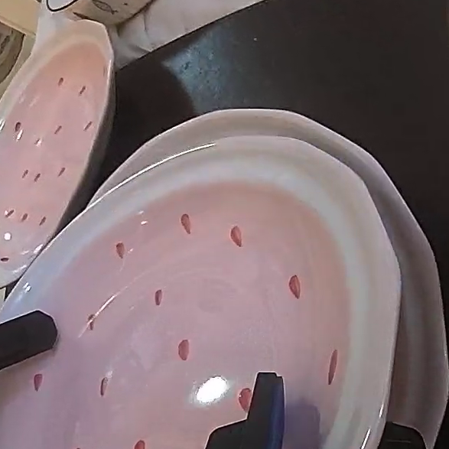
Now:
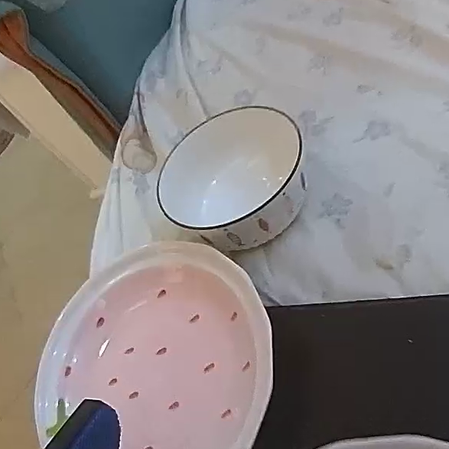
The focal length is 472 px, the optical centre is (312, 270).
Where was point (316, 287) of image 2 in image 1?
[179, 25]
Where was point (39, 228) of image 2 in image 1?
hidden
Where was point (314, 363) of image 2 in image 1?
[169, 90]
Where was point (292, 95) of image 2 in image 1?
out of view
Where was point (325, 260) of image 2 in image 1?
[189, 1]
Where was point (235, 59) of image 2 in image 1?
out of view
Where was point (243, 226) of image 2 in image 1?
out of view
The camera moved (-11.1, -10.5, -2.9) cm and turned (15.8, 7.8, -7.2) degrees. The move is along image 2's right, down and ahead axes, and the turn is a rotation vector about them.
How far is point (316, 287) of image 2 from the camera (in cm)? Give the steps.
Match in image 1: (179, 25)
Lens distortion: too large to triangulate
Estimated depth ≈ 31.8 cm
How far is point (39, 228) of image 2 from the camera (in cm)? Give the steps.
Match in image 1: hidden, so can't triangulate
Estimated depth ≈ 125.6 cm
